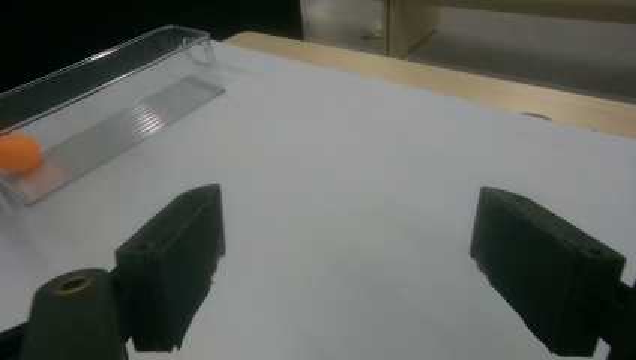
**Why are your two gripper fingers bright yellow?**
They aren't yellow; they're dark, almost black.

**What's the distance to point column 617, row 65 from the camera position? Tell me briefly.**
Its depth is about 149.2 centimeters.

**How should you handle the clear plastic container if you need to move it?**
Grip its rim gently and keep it level.

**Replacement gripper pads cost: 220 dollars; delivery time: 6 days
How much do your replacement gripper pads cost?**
220 dollars

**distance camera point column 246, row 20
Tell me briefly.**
Looks like 128.9 centimeters.

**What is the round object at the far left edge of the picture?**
Ball

